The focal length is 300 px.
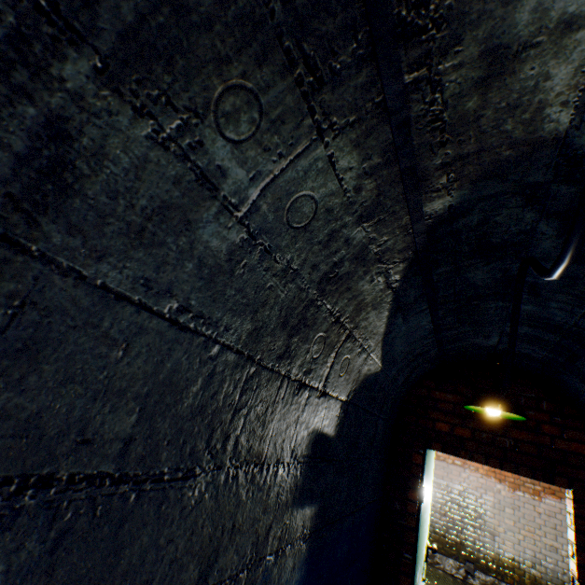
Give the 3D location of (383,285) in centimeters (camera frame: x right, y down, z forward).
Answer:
(46, -4, 150)

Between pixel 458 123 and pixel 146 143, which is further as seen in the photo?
pixel 458 123

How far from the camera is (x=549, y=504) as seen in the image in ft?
18.7

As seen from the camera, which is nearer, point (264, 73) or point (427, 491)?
point (264, 73)

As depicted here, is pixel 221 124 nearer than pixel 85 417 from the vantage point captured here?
No

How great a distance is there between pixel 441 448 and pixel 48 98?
137 inches

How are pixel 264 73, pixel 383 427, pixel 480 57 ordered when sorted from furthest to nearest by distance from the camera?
pixel 383 427 > pixel 480 57 > pixel 264 73

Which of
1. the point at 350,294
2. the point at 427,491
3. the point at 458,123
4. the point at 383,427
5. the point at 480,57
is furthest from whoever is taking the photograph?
the point at 427,491

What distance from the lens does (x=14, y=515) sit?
491mm

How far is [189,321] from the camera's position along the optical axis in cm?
76

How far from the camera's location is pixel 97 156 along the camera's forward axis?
0.52 meters

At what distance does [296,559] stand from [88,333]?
1474 millimetres

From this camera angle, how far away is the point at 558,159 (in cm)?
95

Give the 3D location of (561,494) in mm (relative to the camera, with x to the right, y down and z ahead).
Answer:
(5078, 3812, 5687)

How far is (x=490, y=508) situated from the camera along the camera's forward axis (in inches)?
238

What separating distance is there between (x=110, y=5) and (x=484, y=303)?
216cm

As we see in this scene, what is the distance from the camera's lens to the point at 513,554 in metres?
5.65

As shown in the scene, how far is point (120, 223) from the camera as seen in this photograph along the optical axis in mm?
575

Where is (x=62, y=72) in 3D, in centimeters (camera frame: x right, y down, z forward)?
(-35, -34, 45)

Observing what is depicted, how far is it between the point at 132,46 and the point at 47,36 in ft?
0.39

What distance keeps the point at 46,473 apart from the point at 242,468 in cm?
61

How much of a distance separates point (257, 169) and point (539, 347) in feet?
8.46

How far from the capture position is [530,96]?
2.63ft
